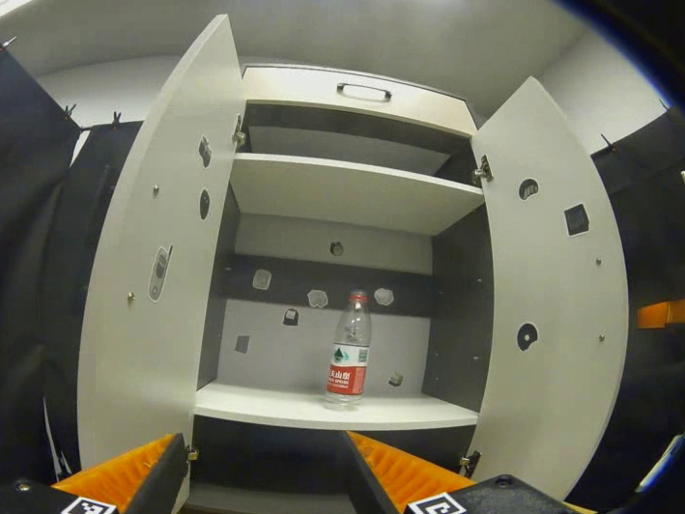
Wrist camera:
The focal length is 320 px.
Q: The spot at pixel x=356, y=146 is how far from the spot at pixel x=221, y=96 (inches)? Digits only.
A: 14.9
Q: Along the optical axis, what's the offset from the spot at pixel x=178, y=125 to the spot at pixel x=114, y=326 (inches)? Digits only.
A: -2.8
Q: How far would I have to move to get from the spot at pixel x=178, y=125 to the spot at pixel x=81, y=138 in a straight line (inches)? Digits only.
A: 44.8
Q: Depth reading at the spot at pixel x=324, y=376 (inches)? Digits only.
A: 25.5
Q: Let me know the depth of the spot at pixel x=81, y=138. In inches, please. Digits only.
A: 32.6
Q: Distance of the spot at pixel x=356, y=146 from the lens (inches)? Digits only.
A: 26.4
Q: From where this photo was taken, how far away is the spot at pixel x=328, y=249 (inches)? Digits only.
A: 28.8
